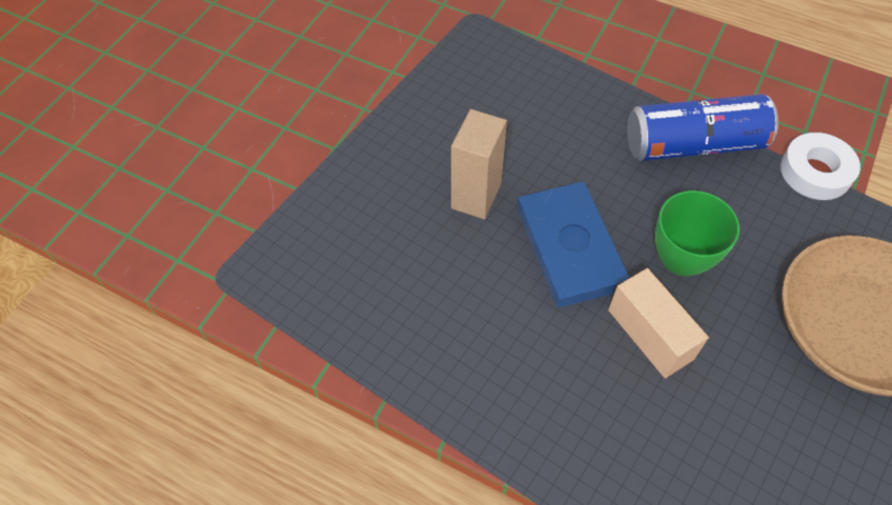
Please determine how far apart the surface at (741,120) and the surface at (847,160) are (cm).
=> 11.4
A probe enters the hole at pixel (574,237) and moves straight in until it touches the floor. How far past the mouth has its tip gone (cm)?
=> 0.4
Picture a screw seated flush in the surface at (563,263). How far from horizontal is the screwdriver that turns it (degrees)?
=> 90
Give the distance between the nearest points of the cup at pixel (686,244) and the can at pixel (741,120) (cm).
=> 6.7
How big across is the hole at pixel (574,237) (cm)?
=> 3.0
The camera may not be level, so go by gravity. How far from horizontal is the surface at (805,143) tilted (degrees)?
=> 1
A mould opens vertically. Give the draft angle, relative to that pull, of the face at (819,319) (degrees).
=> 90
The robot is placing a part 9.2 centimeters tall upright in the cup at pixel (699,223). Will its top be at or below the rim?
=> No.
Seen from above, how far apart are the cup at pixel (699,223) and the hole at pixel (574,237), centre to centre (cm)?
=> 10.2
